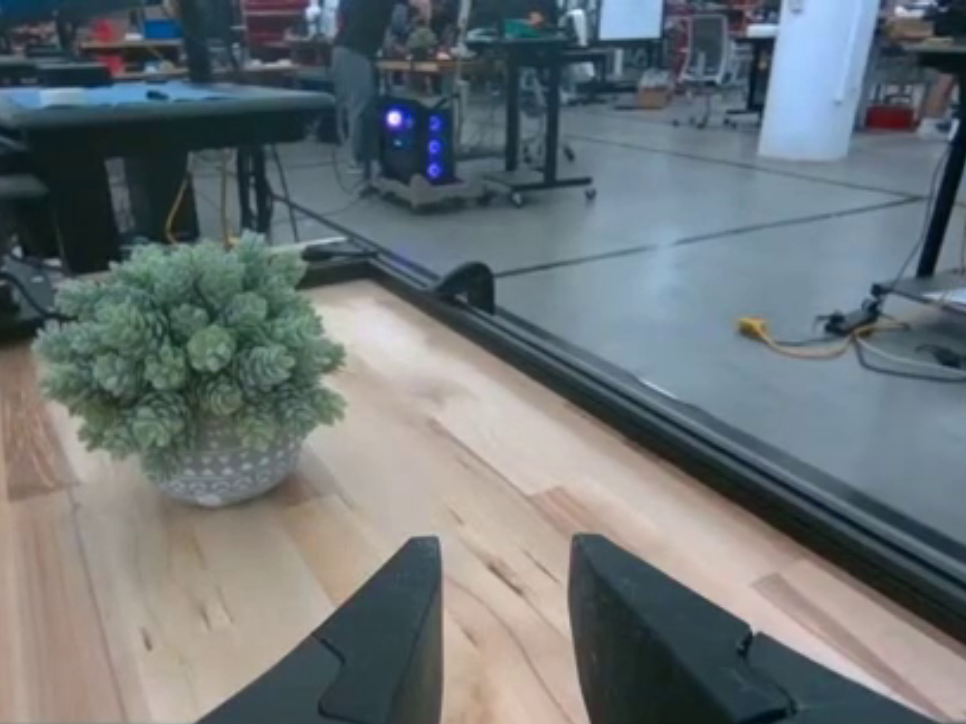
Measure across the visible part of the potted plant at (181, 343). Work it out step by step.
Physical size ≈ 14.0 cm
Endpoints: (136, 250), (255, 495)
Apparent size = √((255 − 136)² + (495 − 250)²) = 272 px
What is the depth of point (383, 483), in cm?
45.2
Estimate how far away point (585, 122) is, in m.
5.860
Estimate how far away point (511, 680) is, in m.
0.317
